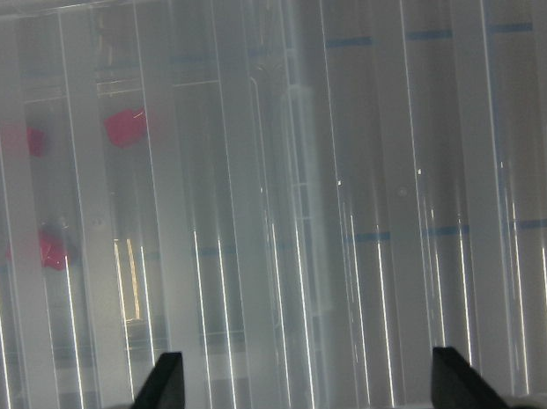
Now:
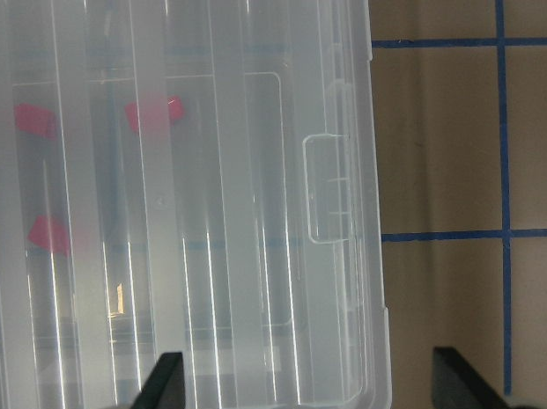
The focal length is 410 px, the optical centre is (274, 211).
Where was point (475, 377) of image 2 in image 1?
on the gripper
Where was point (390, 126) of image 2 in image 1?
[367, 124]
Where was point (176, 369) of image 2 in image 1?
on the gripper
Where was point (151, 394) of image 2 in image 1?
on the gripper
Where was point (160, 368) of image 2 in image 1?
on the gripper
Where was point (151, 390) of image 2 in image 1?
on the gripper
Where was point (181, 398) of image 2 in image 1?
on the gripper
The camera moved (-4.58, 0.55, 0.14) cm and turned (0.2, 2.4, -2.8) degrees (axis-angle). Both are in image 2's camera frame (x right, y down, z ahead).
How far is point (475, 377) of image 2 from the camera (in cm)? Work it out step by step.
Same point in image 1: it moves with the camera, so can't triangulate
Depth: about 12.1 cm
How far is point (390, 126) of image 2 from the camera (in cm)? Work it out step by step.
Same point in image 1: (367, 124)
Lens distortion: small
With the camera's turn undone = (367, 124) rotated by (-0.2, -2.4, 2.8) degrees = (353, 130)
Shift in x = 353 - 390 = -37 px
Pixels from centre = 353 - 274 = 79 px
Depth = (focal length * move right - pixels from centre * move ahead) / shift = (410 * (-4.58) - 79 * 0.14) / (-37) = (-1877.8 - 11.06) / (-37) = -1888.86 / (-37) = 51.1 cm
